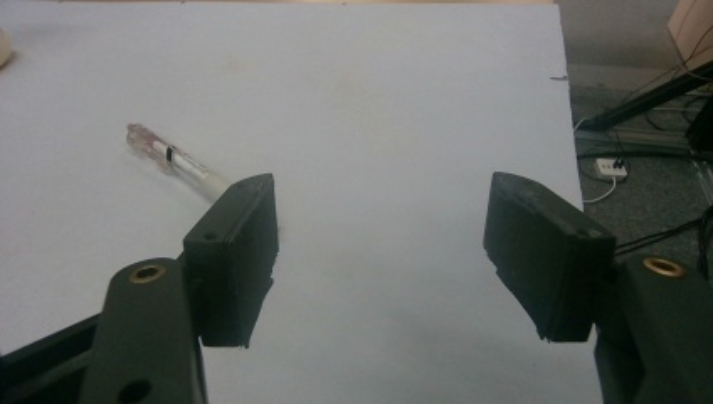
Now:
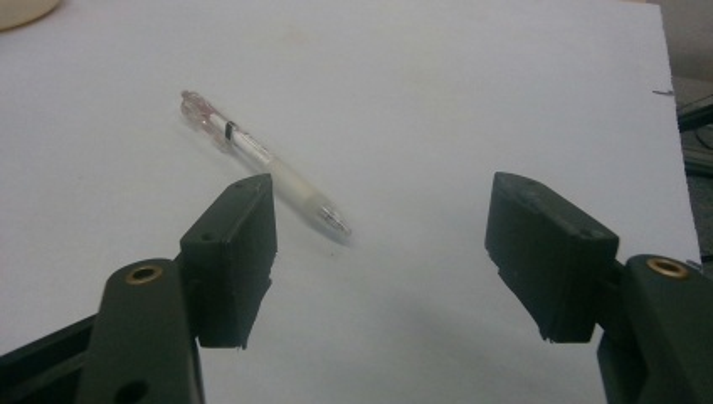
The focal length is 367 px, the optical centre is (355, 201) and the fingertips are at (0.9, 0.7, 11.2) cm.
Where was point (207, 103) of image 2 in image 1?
[151, 132]
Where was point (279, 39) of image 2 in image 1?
[220, 69]
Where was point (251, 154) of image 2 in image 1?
[190, 171]
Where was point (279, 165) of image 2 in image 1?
[216, 179]
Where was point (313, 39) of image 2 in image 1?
[251, 66]
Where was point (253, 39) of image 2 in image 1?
[194, 71]
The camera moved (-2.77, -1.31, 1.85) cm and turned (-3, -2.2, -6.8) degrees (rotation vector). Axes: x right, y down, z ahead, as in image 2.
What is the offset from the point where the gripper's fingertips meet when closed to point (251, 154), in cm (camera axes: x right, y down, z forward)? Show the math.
In image 1: (190, 171)
Lens distortion: small
Corrected for the turn = (190, 171) rotated by (3, 2.2, 6.8) degrees = (211, 134)
Shift in x = 211 − 251 = -40 px
Pixels from centre = 211 − 355 = -144 px
Depth = (focal length × move right − pixels from centre × move ahead) ÷ shift = (367 × (-2.77) − (-144) × 1.85) ÷ (-40) = (-1016.59 − (-266.4)) ÷ (-40) = -750.19 ÷ (-40) = 18.8 cm
Right of the camera = (x − centre x) × depth ÷ focal length = (251 − 355) × 18.8 ÷ 367 = -5.3 cm
Down from the camera = (y − centre y) × depth ÷ focal length = (154 − 201) × 18.8 ÷ 367 = -2.4 cm
From the fingertips = (right, down, depth) − fingertips = (-5.3, -2.4, 18.8) − (0.9, 0.7, 11.2) = (-6.2, -3.1, 7.6) cm
Is that point where the fingertips would close? no
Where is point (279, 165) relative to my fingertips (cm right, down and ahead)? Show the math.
In image 1: (216, 179)
Lens distortion: small
Corrected for the turn = (216, 179) rotated by (3, 2.2, 6.8) degrees = (236, 145)
Shift in x = 236 − 279 = -43 px
Pixels from centre = 236 − 355 = -119 px
Depth = (focal length × move right − pixels from centre × move ahead) ÷ shift = (367 × (-2.77) − (-119) × 1.85) ÷ (-43) = (-1016.59 − (-220.15)) ÷ (-43) = -796.44 ÷ (-43) = 18.5 cm
Right of the camera = (x − centre x) × depth ÷ focal length = (279 − 355) × 18.5 ÷ 367 = -3.8 cm
Down from the camera = (y − centre y) × depth ÷ focal length = (165 − 201) × 18.5 ÷ 367 = -1.8 cm
From the fingertips = (right, down, depth) − fingertips = (-3.8, -1.8, 18.5) − (0.9, 0.7, 11.2) = (-4.7, -2.5, 7.3) cm
Is that point where the fingertips would close? no
